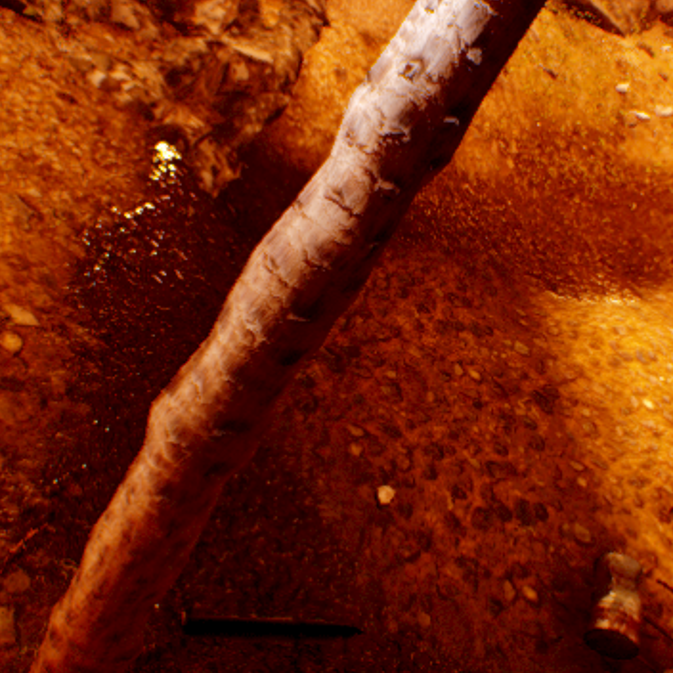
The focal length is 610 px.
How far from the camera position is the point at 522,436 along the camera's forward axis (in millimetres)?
8406

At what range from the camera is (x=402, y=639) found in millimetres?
5747

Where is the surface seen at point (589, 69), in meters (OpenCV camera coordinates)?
(5.73, -6.02, 13.09)

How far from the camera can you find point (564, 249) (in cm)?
1215

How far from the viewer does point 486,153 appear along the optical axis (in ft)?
38.8

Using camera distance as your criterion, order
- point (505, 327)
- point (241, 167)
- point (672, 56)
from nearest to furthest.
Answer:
point (241, 167)
point (505, 327)
point (672, 56)

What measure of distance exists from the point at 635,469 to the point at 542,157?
6.80m

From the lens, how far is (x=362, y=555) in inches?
249

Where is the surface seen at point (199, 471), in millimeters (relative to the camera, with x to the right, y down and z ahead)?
(-513, 532, 2531)

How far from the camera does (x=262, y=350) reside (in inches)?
87.4

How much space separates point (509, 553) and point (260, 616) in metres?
2.97

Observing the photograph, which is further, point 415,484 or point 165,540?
point 415,484

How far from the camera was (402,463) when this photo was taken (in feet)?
24.1

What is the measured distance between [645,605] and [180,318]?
21.4 ft

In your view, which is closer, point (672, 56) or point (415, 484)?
point (415, 484)

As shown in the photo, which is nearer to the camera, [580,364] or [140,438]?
[140,438]

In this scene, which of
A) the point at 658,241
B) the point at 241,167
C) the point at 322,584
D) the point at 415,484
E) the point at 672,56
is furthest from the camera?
the point at 672,56

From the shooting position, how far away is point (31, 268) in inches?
250

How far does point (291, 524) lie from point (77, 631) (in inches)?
137

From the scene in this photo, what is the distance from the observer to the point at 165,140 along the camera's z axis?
8.43 m

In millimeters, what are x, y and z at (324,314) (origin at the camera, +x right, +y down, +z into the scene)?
(-28, -76, 2192)

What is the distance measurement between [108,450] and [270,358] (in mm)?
4264

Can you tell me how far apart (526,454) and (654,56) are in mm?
11321
